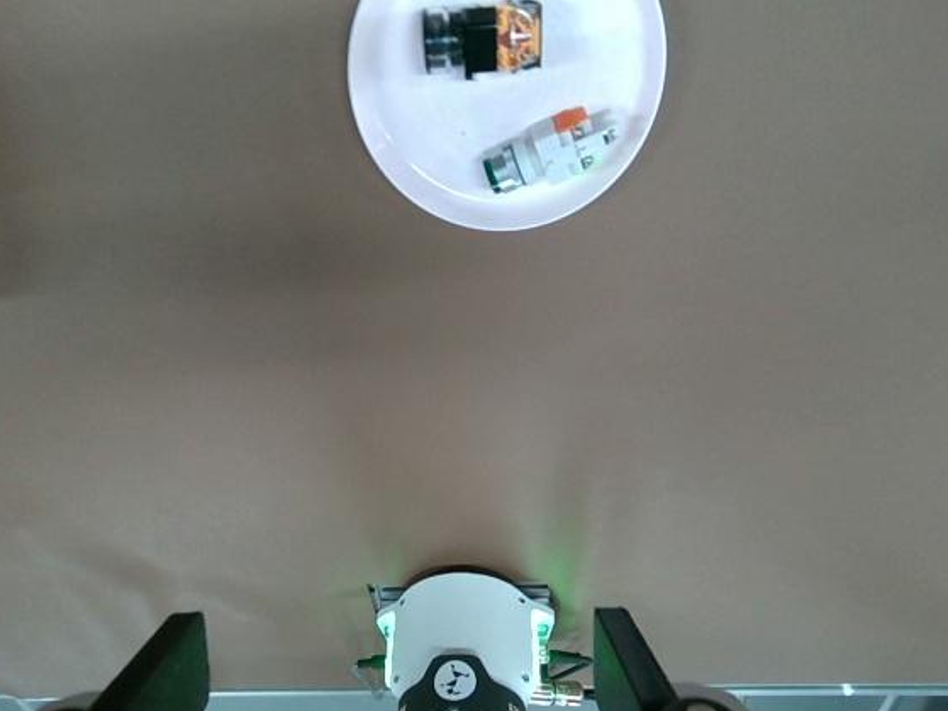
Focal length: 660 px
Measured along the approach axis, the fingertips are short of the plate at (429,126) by 27.4 cm.
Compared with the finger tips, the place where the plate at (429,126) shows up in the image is higher.
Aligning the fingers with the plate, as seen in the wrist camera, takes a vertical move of 19.1 cm up.
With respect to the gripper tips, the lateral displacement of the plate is 0.5 cm right.
